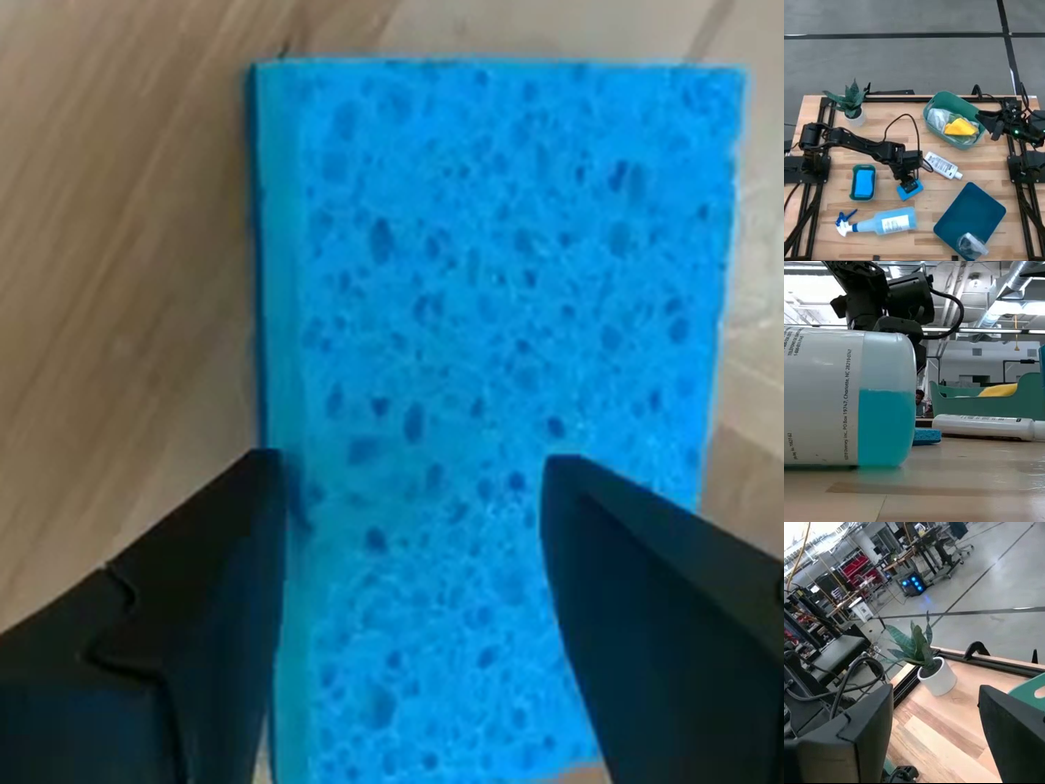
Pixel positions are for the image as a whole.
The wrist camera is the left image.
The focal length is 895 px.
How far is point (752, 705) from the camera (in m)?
0.063
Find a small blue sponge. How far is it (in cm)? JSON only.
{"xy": [504, 271], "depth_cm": 10.4}
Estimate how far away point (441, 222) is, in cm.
10.1
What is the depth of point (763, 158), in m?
0.139
